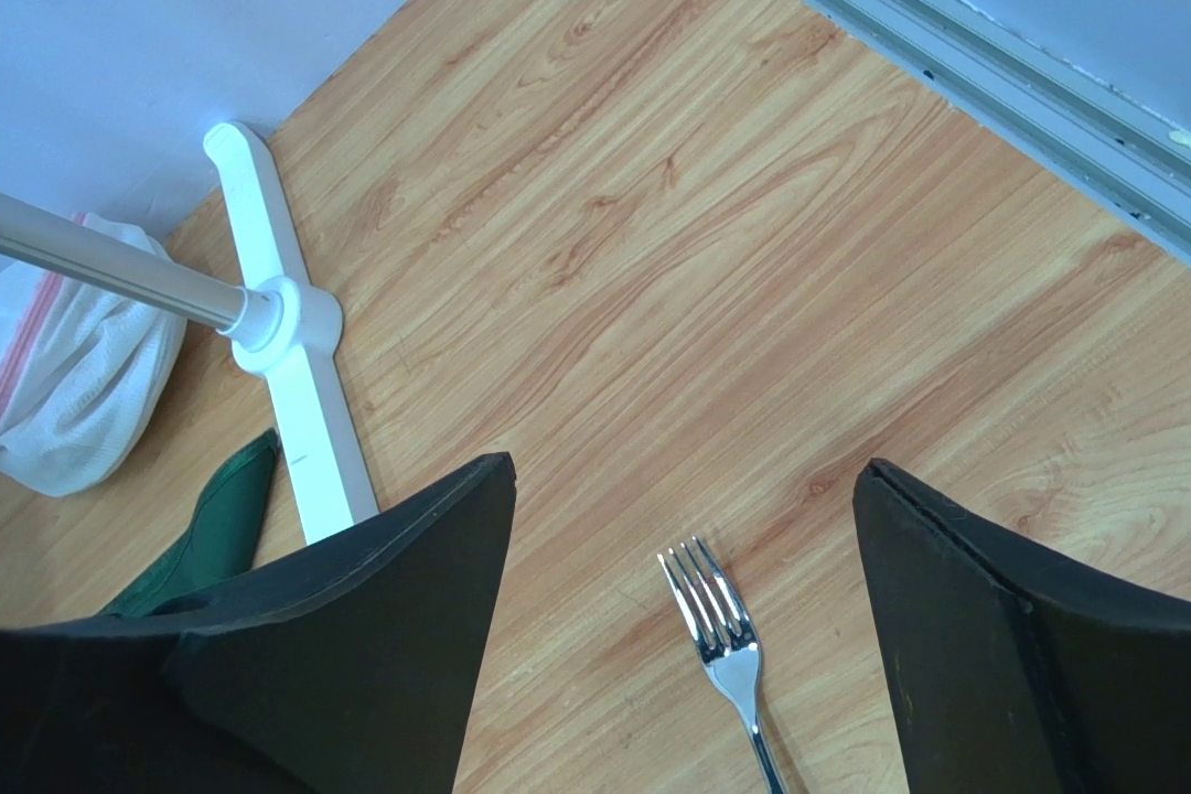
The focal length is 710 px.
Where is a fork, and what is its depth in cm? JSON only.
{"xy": [723, 637], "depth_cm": 26.0}
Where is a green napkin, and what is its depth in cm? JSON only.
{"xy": [210, 555], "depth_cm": 36.7}
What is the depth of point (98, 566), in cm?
41.4
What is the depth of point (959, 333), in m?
0.27
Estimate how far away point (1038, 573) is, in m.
0.08
